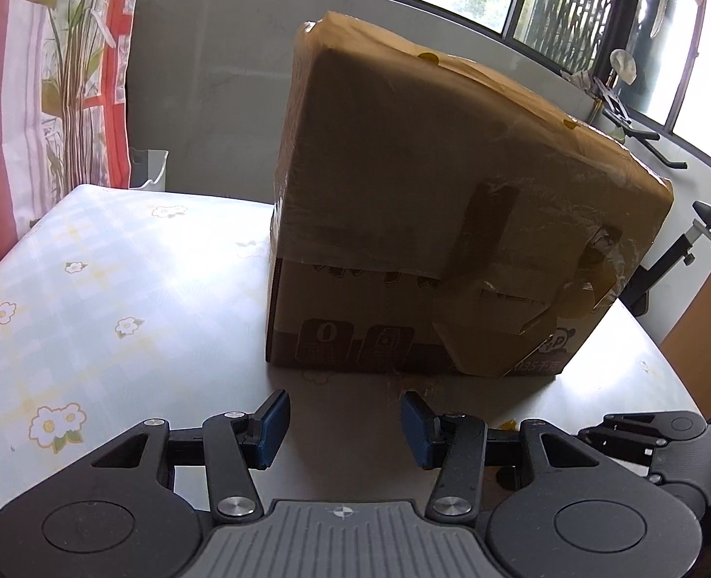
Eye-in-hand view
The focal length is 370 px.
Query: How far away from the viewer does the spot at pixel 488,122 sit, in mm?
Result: Around 163 mm.
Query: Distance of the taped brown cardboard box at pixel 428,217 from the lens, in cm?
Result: Around 20.0 cm.
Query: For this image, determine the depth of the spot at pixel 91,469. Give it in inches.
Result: Around 2.3 in.
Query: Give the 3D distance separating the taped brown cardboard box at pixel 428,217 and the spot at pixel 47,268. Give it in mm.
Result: Around 363 mm.
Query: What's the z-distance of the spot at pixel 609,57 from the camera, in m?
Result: Around 1.442 m.
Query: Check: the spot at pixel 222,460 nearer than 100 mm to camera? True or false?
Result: True.
